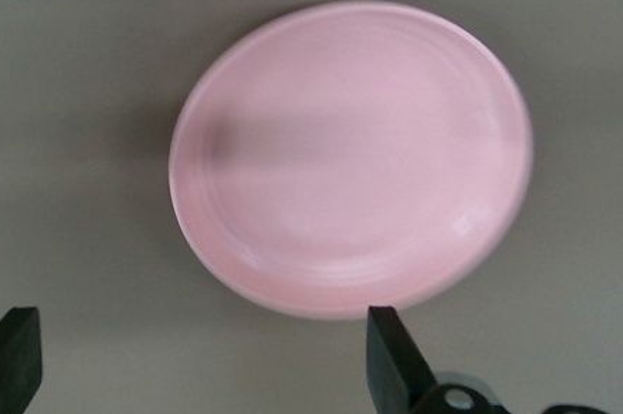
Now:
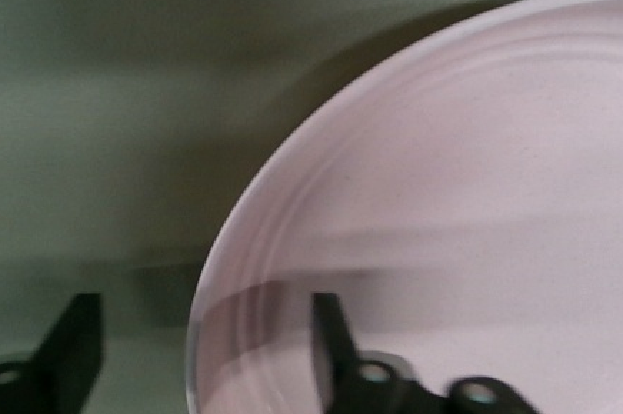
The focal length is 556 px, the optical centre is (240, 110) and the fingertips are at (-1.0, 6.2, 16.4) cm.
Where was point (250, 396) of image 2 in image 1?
[201, 194]
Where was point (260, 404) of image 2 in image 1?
[206, 200]
